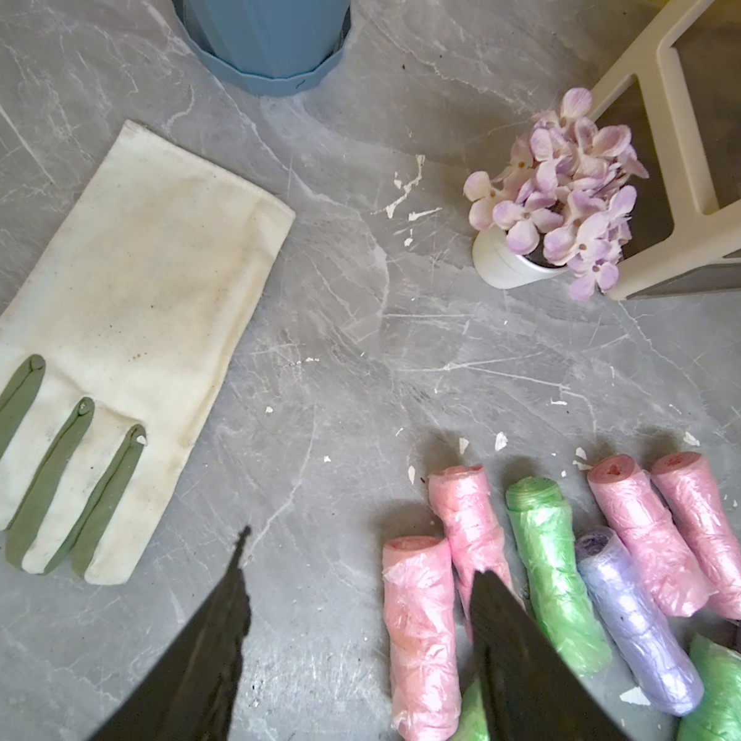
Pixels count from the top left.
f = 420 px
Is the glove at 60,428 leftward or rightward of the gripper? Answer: Left
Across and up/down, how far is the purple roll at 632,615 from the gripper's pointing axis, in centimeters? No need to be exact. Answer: 18 centimeters right; 17 centimeters down
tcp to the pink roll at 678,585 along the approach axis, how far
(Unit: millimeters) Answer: 121 millimeters
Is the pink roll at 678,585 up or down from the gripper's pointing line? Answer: Down
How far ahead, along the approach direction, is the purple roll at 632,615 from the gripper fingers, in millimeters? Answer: 107 millimeters
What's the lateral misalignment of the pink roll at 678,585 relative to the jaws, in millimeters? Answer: 216 millimeters right
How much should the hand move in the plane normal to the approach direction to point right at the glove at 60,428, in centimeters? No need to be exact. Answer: 17 centimeters left; 6 centimeters down
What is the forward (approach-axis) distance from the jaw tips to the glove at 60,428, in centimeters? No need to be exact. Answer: 14 centimeters
